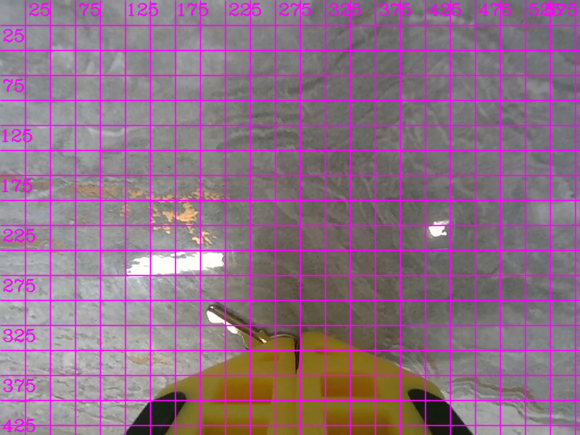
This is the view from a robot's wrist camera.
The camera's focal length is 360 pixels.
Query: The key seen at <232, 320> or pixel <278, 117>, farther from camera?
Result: key seen at <232, 320>
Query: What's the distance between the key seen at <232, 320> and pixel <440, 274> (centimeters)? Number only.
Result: 5.2
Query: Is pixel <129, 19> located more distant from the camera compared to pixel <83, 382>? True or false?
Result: false
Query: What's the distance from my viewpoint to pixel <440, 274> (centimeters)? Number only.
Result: 7.9
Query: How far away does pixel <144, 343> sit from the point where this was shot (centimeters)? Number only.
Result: 9.5
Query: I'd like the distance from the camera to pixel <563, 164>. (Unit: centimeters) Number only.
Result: 6.8
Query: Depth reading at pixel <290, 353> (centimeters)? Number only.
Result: 7.9
